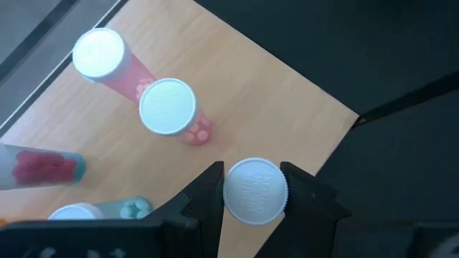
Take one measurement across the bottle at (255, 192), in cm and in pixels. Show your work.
Actual size ≈ 2.6 cm
Edge pixels: (255, 157), (255, 224)
Apparent size = 224 - 157 = 67 px
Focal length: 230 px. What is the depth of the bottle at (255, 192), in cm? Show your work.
Depth = focal length · actual size / apparent size = 230 · 2.6 / 67 = 8.9 cm
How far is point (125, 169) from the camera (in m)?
0.162
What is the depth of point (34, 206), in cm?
16.1
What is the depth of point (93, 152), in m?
0.165
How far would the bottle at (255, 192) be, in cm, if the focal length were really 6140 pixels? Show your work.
Depth = focal length · actual size / apparent size = 6140 · 2.6 / 67 = 238.3 cm
